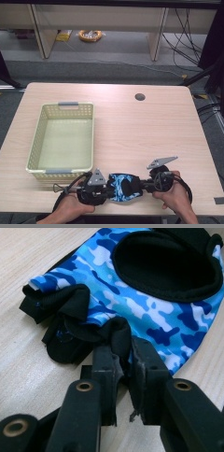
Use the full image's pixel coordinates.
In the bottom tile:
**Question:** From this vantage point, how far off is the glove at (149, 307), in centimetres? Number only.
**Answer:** 10.7

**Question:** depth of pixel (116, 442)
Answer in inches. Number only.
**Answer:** 3.9

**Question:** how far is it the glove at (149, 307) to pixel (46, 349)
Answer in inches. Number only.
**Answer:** 2.4

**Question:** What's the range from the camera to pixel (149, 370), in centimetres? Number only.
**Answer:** 6.9

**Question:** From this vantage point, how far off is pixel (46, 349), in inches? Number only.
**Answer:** 4.4

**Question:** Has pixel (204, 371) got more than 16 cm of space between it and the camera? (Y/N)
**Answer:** N

